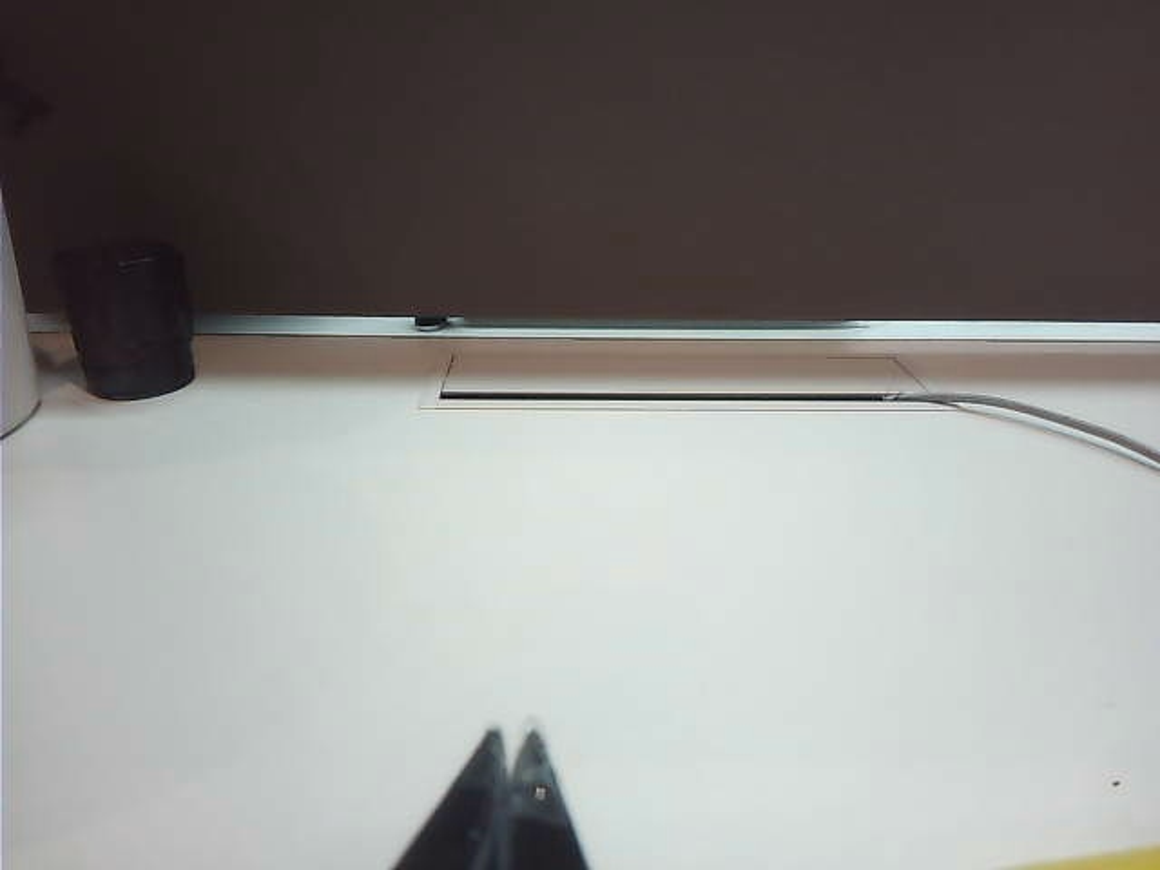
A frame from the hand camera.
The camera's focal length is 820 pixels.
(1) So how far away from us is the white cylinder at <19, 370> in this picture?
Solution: Approximately 55.1cm.
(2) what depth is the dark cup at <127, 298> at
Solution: Approximately 57.6cm.
